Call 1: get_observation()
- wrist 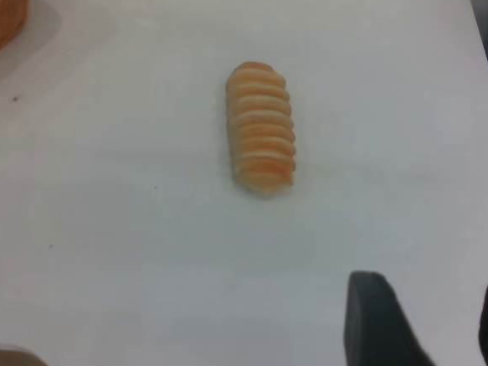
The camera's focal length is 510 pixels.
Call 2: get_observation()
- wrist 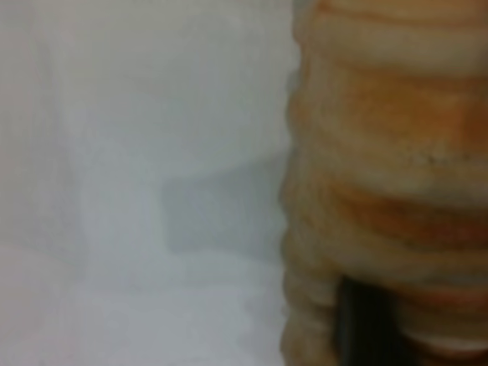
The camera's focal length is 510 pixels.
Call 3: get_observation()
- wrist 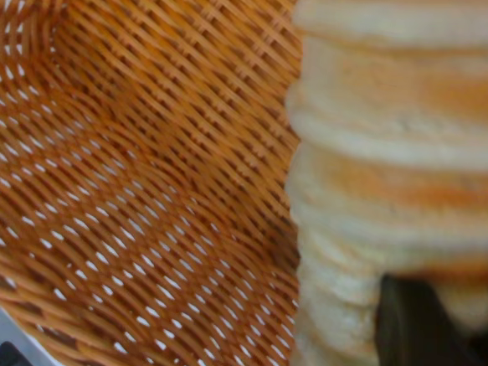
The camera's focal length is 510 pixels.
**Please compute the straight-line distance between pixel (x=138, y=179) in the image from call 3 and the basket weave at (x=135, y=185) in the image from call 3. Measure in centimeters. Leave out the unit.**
0.3

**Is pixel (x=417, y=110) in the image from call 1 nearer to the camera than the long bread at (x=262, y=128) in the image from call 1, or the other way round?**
long bread at (x=262, y=128) in the image from call 1

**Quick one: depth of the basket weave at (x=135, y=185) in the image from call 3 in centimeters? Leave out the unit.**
20.8

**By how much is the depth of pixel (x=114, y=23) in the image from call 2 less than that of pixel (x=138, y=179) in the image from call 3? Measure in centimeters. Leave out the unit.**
10.4

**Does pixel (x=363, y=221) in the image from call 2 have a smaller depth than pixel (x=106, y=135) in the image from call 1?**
Yes

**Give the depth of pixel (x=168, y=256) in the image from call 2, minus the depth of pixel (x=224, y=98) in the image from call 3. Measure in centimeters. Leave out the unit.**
-7.3

